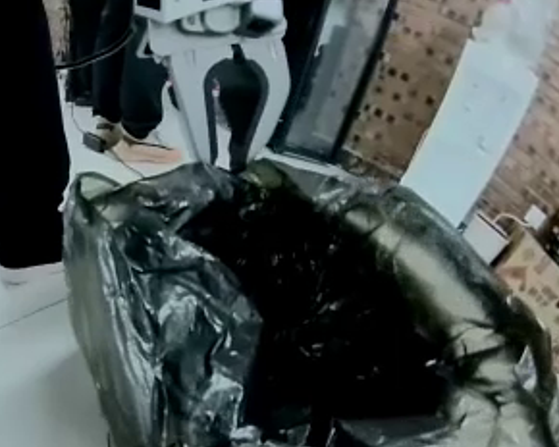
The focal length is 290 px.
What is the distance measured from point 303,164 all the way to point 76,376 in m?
1.58

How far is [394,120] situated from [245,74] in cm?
179.1

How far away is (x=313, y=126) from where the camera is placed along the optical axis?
5.952 feet

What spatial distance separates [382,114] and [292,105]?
554 millimetres

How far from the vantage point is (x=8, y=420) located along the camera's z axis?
200mm

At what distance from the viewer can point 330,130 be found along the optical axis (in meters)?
1.88

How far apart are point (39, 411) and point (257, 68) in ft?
1.53

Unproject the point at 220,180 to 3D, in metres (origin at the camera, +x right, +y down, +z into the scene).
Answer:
(-0.047, -0.037, 0.252)

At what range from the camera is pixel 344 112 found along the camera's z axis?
6.087ft

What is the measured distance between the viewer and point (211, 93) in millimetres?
235

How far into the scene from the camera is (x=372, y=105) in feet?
6.12

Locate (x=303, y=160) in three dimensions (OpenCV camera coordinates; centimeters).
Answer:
(14.1, -35.4, 180.2)

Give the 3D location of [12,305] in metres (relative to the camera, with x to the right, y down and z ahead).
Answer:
(-0.448, 0.115, 0.345)

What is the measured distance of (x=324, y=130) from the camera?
6.100 feet

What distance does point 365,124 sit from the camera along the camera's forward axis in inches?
75.29

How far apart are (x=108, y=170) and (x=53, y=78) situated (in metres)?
0.65

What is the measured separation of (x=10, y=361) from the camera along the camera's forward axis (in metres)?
0.27
